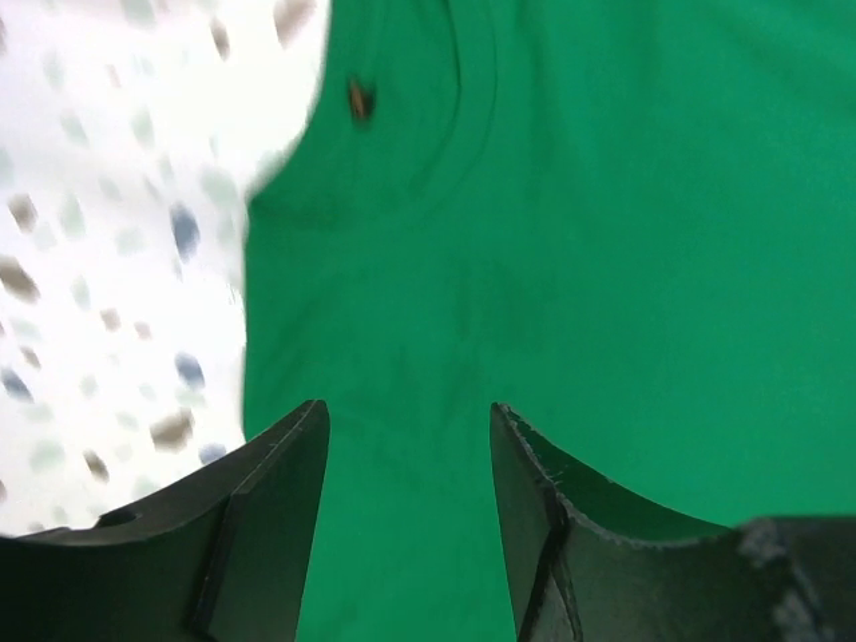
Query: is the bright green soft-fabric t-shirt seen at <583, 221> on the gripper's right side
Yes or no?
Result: Yes
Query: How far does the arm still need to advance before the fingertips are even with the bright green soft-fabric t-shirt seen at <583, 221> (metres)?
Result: 0.149 m
